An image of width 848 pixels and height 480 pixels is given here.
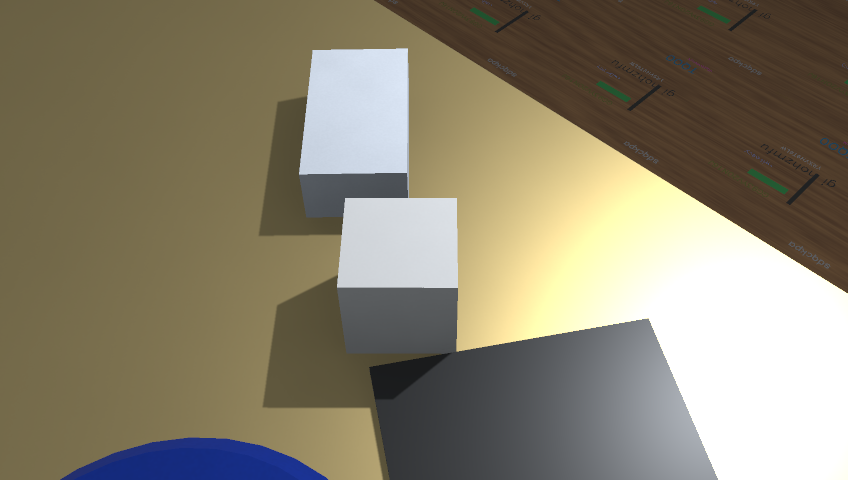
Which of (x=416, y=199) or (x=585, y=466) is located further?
(x=416, y=199)

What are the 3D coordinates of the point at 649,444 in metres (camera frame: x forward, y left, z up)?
(0.269, -0.067, -0.060)

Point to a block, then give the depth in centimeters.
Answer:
[355,129], 32.8 centimeters

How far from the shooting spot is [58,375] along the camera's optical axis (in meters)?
0.29

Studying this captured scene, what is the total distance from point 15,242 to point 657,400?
228 mm

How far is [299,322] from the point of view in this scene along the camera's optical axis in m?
0.30

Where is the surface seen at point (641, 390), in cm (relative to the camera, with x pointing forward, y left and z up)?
(28.0, -6.7, -4.6)

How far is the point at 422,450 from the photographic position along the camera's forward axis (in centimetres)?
26.9

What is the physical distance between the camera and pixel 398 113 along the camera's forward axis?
0.33 meters

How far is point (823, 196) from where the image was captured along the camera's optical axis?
1215mm

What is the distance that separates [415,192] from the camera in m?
0.34

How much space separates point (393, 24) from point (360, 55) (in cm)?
5.6

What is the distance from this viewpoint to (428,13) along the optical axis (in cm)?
148.3

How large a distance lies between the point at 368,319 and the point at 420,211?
0.04 metres

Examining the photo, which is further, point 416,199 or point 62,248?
point 62,248

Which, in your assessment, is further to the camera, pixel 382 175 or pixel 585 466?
pixel 382 175

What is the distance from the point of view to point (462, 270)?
0.32 metres

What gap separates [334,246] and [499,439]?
94 millimetres
